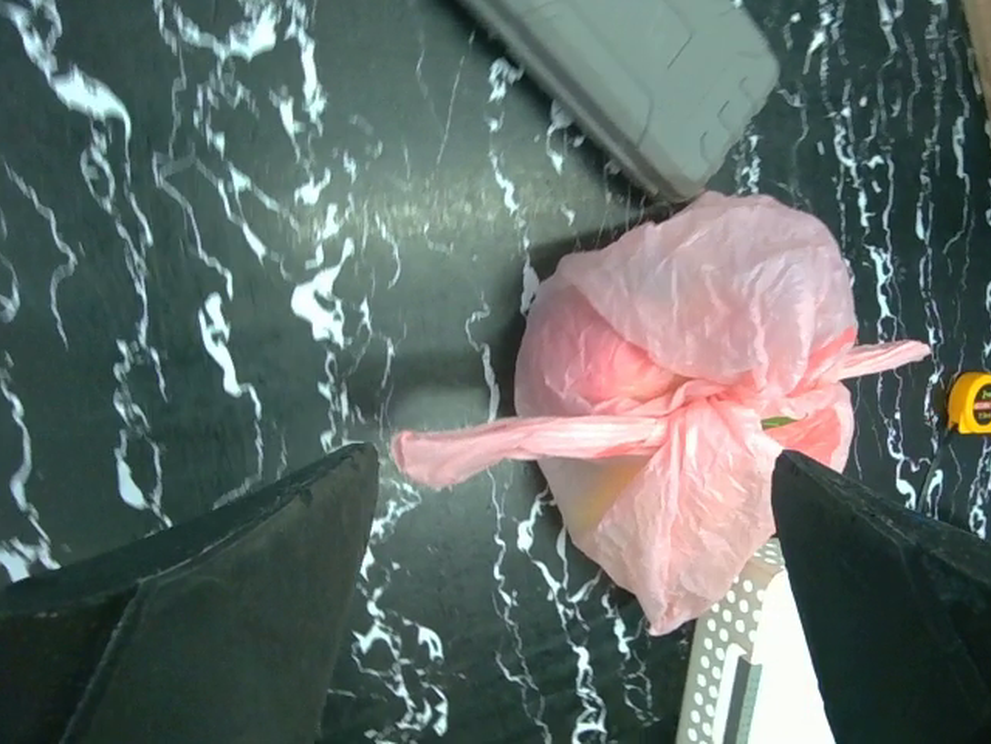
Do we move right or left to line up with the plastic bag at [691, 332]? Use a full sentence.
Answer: To reach the plastic bag at [691, 332], the hand has to go right.
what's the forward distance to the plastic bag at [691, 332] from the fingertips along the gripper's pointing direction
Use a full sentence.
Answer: For the fingertips to be even with the plastic bag at [691, 332], the arm must advance 15.6 cm.
